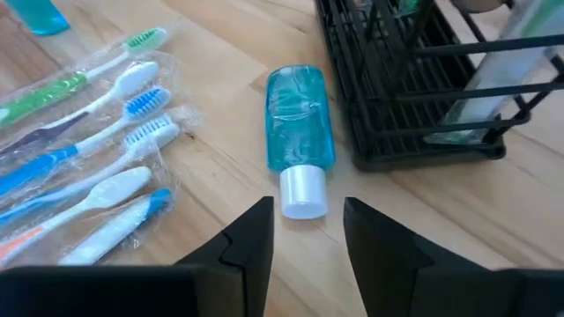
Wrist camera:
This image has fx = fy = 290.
* **the wrapped toothbrushes at (90, 161) offset from gripper (L/R):** Left 5.0 inches.
* **side shift to align with the toothbrushing station at (414, 97):** Right 1.6 inches.
* **the small blue bottle at (300, 132) offset from fingertips:** Left 0.0 inches, up 0.6 inches, forward 2.1 inches.
* **the toothbrushing station at (414, 97) depth (from camera):** 4.3 inches.
* **the wrapped toothbrushes at (90, 161) axial distance ahead of gripper:** 2.6 inches.
